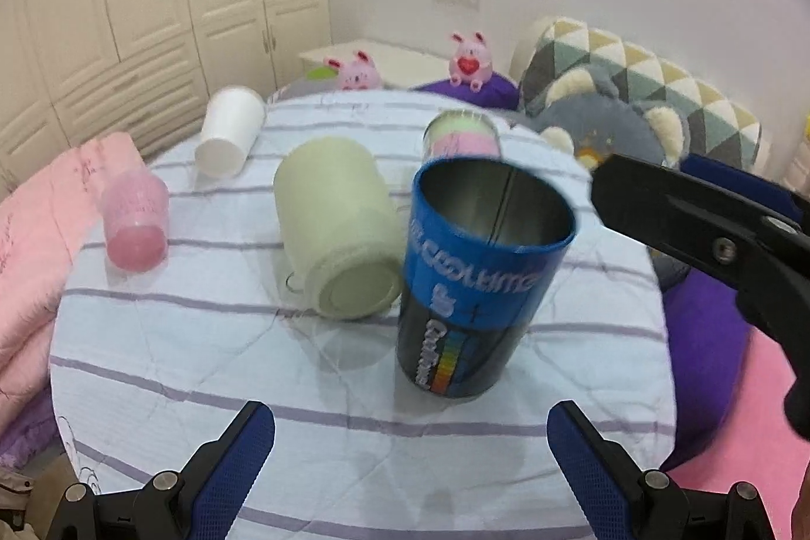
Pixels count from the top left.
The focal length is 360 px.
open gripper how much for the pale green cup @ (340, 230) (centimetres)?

7.0 centimeters

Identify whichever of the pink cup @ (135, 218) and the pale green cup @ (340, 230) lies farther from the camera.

The pink cup

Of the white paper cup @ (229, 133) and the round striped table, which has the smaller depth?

The round striped table

